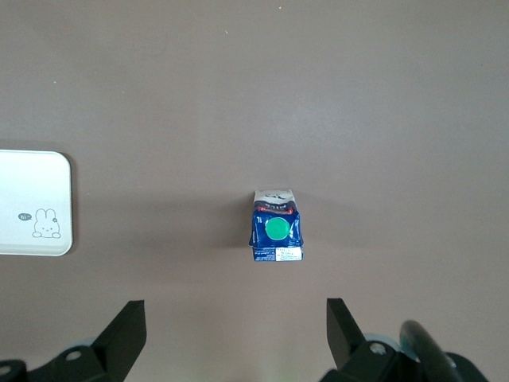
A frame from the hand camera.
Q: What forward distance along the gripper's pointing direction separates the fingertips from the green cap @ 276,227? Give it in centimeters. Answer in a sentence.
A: Counting only the direction the gripper points, the green cap @ 276,227 is ahead of the jaw tips by 27.6 cm.
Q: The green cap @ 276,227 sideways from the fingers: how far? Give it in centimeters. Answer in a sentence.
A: Centering the tool tip on the green cap @ 276,227 calls for a sideways translation of 4.2 cm right.
